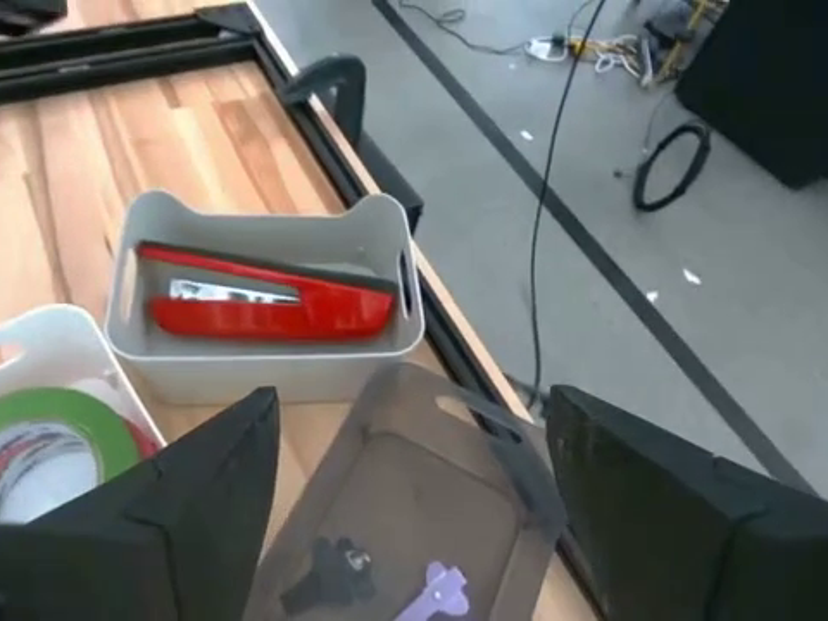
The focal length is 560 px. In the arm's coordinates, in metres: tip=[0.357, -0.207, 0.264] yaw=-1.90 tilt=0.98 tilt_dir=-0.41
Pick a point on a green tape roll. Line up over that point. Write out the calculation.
Green tape roll: pixel (66, 406)
Going straight down, the gripper lands at: (331, 603)
Gap right in the picture: about -0.163 m
Gap up in the picture: about 0.096 m
Picture right, in the arm's axes = (cos(yaw), sin(yaw)) = (cos(-1.90), sin(-1.90)) = (-0.323, -0.946)
Picture up, in the arm's axes = (-sin(yaw), cos(yaw)) = (0.946, -0.323)
Move = gap right * picture right + gap up * picture up = -0.163 * (-0.323, -0.946) + 0.096 * (0.946, -0.323) = (0.143, 0.123) m
Target = tip + move = (0.357, -0.207) + (0.143, 0.123) = (0.500, -0.084) m
Length of the move = sqrt(0.143^2 + 0.123^2) = 0.189 m
Already lined up (within 0.02 m)? 0.189 >= 0.02, so no
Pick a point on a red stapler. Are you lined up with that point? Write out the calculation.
Red stapler: pixel (235, 295)
Going straight down, the gripper lands at: (331, 603)
Gap right in the picture: about -0.078 m
Gap up in the picture: about 0.190 m
Picture right, in the arm's axes = (cos(yaw), sin(yaw)) = (cos(-1.90), sin(-1.90)) = (-0.323, -0.946)
Picture up, in the arm's axes = (-sin(yaw), cos(yaw)) = (0.946, -0.323)
Move = gap right * picture right + gap up * picture up = -0.078 * (-0.323, -0.946) + 0.190 * (0.946, -0.323) = (0.205, 0.012) m
Target = tip + move = (0.357, -0.207) + (0.205, 0.012) = (0.562, -0.195) m
Length of the move = sqrt(0.205^2 + 0.012^2) = 0.205 m
Lined up (within 0.02 m)? 0.205 >= 0.02, so no
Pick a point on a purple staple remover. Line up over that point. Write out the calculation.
Purple staple remover: pixel (442, 578)
Going straight down, the gripper lands at: (331, 603)
Gap right in the picture: about 0.061 m
Gap up in the picture: about 0.010 m
Picture right, in the arm's axes = (cos(yaw), sin(yaw)) = (cos(-1.90), sin(-1.90)) = (-0.323, -0.946)
Picture up, in the arm's axes = (-sin(yaw), cos(yaw)) = (0.946, -0.323)
Move = gap right * picture right + gap up * picture up = 0.061 * (-0.323, -0.946) + 0.010 * (0.946, -0.323) = (-0.010, -0.061) m
Target = tip + move = (0.357, -0.207) + (-0.010, -0.061) = (0.347, -0.268) m
Length of the move = sqrt((-0.010)^2 + (-0.061)^2) = 0.062 m
Already lined up (within 0.02 m)? 0.062 >= 0.02, so no
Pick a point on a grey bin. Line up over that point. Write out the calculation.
Grey bin: pixel (200, 371)
Going straight down, the gripper lands at: (331, 603)
Gap right in the picture: about -0.087 m
Gap up in the picture: about 0.118 m
Picture right, in the arm's axes = (cos(yaw), sin(yaw)) = (cos(-1.90), sin(-1.90)) = (-0.323, -0.946)
Picture up, in the arm's axes = (-sin(yaw), cos(yaw)) = (0.946, -0.323)
Move = gap right * picture right + gap up * picture up = -0.087 * (-0.323, -0.946) + 0.118 * (0.946, -0.323) = (0.140, 0.044) m
Target = tip + move = (0.357, -0.207) + (0.140, 0.044) = (0.497, -0.163) m
Length of the move = sqrt(0.140^2 + 0.044^2) = 0.147 m
Already lined up (within 0.02 m)? 0.147 >= 0.02, so no
